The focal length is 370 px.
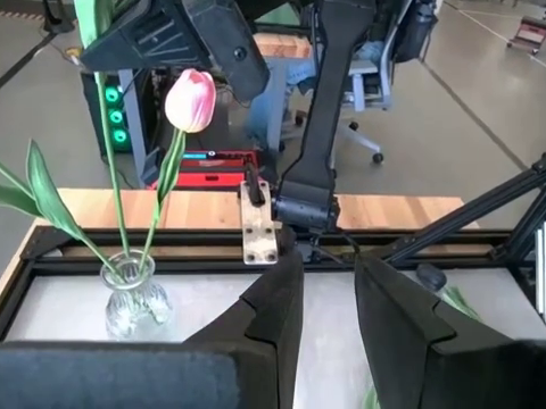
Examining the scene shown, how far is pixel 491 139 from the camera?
8.794ft

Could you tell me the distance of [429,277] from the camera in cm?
53.3

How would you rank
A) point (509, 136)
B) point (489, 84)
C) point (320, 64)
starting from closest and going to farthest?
point (320, 64) < point (509, 136) < point (489, 84)

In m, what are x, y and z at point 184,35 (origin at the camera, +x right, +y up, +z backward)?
(-0.053, 0.102, -0.228)

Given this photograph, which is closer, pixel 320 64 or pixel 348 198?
pixel 320 64

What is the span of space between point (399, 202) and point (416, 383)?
2.200ft

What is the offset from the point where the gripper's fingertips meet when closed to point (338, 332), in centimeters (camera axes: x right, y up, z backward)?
(6.9, -14.9, -37.2)

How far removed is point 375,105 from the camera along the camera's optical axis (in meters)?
2.00

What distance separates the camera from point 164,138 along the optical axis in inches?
73.88

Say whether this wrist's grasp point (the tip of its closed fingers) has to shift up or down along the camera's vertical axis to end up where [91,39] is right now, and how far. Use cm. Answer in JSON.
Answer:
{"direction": "up", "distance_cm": 12.2}

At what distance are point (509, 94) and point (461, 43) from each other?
1.42 meters

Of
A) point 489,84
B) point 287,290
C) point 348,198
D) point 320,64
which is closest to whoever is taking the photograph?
point 287,290

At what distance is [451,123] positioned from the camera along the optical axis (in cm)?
281.3

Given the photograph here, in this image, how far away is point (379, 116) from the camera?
2778 millimetres

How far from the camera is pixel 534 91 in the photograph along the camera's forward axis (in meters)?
3.46

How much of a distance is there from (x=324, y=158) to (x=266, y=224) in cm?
17.6

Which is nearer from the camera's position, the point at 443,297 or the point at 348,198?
the point at 443,297

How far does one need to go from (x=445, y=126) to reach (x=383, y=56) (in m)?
1.24

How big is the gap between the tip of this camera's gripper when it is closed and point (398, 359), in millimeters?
41

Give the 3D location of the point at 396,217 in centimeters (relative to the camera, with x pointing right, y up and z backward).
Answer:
(22.7, -2.4, -66.1)

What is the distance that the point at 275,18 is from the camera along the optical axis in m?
1.49

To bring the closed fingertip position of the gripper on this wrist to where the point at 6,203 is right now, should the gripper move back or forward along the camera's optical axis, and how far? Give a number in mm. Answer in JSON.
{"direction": "forward", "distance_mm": 181}

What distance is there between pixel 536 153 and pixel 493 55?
7.340 feet

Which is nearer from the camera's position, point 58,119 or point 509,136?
point 58,119

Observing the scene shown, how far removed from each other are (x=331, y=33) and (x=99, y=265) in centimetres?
43.0

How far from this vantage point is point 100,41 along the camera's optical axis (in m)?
0.23

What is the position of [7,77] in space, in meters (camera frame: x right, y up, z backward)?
(-1.872, 0.897, -2.732)
